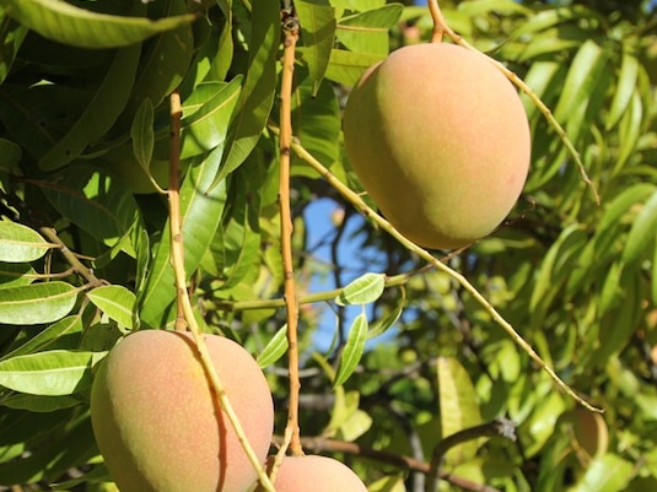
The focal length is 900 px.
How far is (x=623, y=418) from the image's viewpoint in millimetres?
2399

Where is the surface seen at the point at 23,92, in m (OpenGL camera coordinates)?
(-0.26, 0.13, -0.74)

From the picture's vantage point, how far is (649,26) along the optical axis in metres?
2.19

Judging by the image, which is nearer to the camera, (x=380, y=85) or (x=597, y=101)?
(x=380, y=85)

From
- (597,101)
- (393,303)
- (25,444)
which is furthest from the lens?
(393,303)

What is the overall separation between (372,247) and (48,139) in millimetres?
1954

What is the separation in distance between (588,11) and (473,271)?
105 centimetres

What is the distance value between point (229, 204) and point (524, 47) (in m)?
1.03

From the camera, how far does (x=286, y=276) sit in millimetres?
663

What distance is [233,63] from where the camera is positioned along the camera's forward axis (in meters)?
0.83

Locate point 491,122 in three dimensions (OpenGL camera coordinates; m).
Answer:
(0.12, 0.09, -0.67)

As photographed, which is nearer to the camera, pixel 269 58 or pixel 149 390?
pixel 149 390

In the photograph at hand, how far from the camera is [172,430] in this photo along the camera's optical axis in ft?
1.88

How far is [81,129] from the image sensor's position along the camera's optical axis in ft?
2.26

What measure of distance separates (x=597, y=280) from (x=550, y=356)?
371 mm

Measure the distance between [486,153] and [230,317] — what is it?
445mm

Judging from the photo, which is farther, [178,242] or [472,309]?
[472,309]

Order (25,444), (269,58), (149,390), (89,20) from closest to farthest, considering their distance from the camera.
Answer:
(89,20)
(149,390)
(269,58)
(25,444)

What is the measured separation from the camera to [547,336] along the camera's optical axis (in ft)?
7.37

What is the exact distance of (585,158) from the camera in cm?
169

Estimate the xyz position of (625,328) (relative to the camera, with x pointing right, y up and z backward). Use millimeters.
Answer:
(531, -148, -1654)

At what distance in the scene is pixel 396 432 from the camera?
1.99m

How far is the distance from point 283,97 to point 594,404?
1.56 metres
